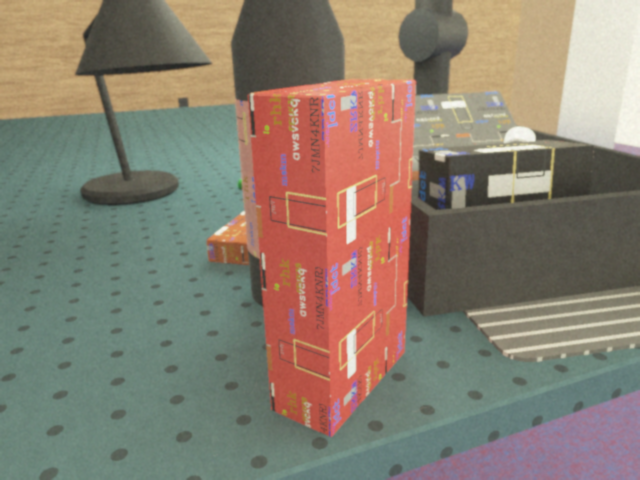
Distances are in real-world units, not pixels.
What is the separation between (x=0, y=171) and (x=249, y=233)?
0.677 metres

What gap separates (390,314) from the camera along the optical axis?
0.286 metres

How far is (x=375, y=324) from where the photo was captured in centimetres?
27.1

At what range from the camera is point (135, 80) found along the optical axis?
10.569 ft

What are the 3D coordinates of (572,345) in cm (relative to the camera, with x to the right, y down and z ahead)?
(15.9, 6.6, 31.6)

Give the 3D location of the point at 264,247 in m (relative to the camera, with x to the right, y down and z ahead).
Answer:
(-0.026, 0.003, 0.234)

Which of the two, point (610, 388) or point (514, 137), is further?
point (514, 137)

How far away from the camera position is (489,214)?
33.6 centimetres

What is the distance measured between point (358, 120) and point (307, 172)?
1.32 inches

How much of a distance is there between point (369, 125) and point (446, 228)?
0.131 m

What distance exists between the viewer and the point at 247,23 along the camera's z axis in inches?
12.20

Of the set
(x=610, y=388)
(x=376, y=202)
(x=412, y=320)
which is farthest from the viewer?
(x=412, y=320)

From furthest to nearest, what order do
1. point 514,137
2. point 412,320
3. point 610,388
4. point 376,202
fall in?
point 514,137
point 412,320
point 610,388
point 376,202

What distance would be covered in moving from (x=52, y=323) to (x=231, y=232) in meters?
0.167

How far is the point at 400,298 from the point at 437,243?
0.197 feet

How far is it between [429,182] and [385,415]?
231 mm

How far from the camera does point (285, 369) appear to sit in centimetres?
25.3

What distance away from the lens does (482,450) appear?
1.420 meters

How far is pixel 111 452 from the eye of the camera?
0.245m

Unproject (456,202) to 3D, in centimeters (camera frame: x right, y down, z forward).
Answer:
(11.0, -3.0, 40.6)

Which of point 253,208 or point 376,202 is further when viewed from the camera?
point 253,208

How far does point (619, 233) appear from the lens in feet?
1.201
